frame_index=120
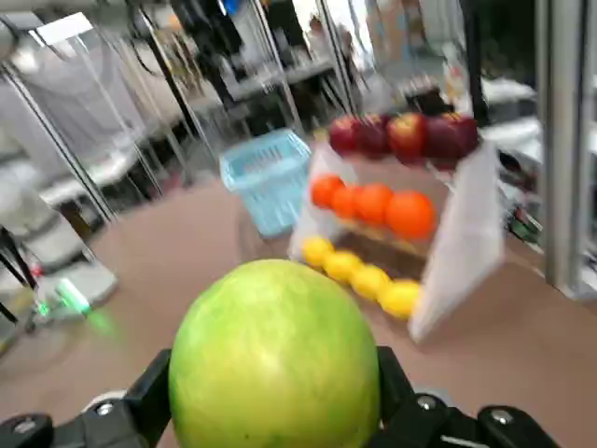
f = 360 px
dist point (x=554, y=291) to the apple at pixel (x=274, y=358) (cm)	54.7
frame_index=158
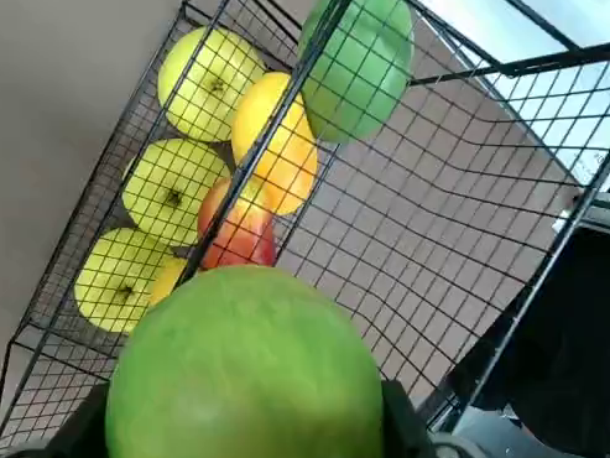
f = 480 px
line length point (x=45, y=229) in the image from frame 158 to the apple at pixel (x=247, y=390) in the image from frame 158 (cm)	50.6
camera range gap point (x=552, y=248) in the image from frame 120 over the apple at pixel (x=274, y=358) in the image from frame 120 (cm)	35.7
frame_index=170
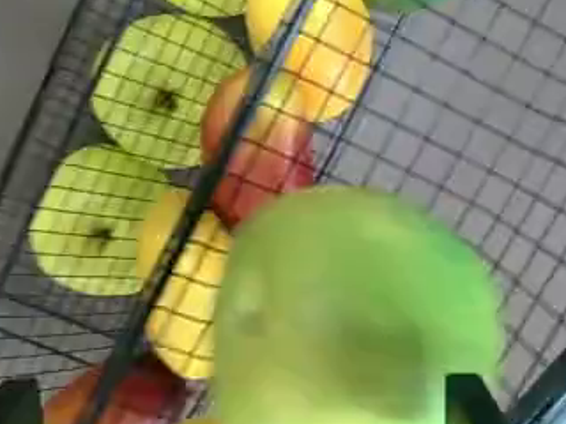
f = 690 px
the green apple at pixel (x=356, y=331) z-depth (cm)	16.9
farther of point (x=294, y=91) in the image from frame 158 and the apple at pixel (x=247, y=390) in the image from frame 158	point (x=294, y=91) in the image from frame 158
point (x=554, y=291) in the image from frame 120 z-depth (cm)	50.7
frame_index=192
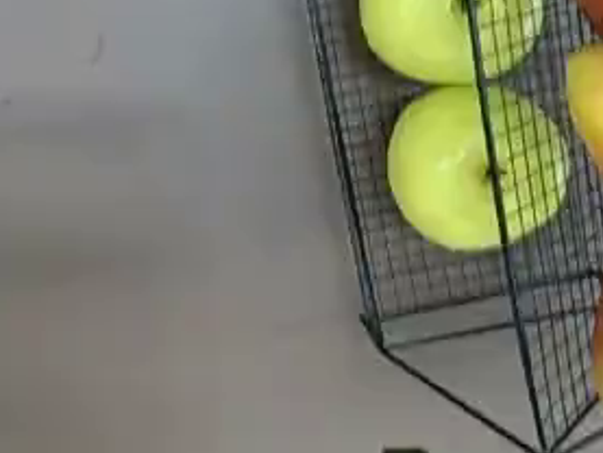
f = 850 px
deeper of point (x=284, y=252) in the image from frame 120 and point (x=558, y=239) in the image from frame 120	point (x=284, y=252) in the image from frame 120
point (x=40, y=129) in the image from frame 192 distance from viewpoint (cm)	58.3
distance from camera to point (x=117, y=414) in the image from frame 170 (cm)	40.3
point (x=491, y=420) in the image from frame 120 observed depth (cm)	9.2
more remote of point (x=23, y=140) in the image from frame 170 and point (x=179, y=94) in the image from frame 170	point (x=23, y=140) in the image from frame 170
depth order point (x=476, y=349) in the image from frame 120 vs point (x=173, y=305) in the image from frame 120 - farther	point (x=173, y=305) in the image from frame 120
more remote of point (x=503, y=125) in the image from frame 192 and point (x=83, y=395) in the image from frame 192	point (x=83, y=395) in the image from frame 192
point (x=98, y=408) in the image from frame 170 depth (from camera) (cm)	20.4
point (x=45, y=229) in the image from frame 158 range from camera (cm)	52.7
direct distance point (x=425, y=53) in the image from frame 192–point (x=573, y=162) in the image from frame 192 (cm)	16.7
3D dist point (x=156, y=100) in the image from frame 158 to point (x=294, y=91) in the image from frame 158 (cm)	39.7
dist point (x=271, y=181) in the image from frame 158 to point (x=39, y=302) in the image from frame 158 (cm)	35.7
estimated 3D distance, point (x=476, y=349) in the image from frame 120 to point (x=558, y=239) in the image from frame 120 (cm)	17.3
